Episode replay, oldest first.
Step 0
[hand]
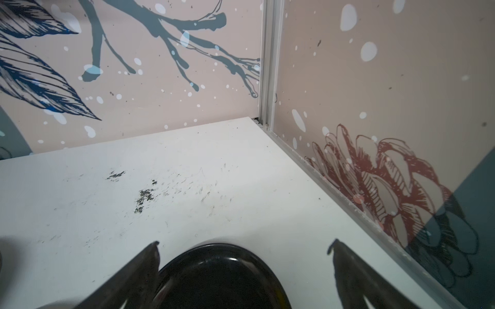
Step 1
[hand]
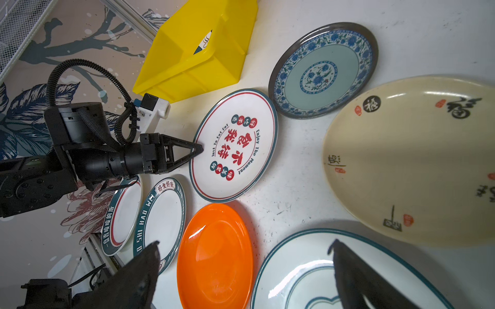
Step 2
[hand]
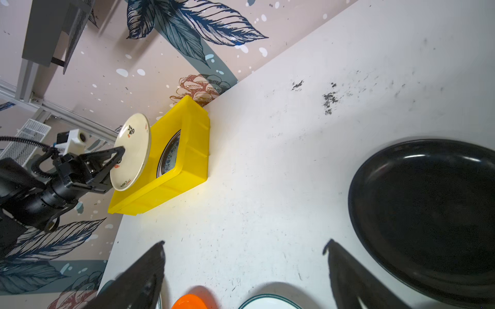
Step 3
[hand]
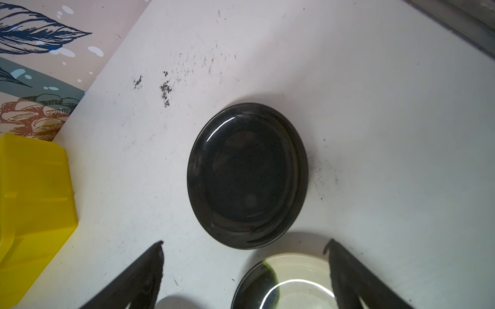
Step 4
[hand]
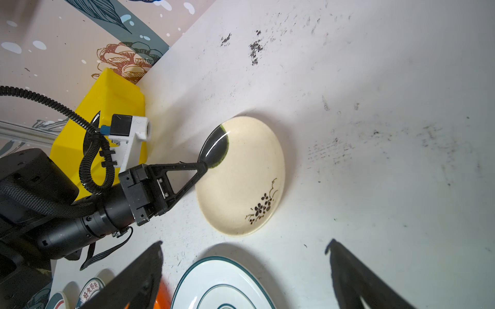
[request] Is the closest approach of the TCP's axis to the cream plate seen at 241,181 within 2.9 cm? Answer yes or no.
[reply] No.
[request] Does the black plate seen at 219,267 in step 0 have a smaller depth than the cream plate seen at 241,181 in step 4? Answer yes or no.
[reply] Yes.
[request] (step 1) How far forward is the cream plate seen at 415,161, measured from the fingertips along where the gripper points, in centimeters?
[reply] 8.4
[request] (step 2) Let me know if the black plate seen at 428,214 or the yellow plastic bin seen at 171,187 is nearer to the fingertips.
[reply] black plate
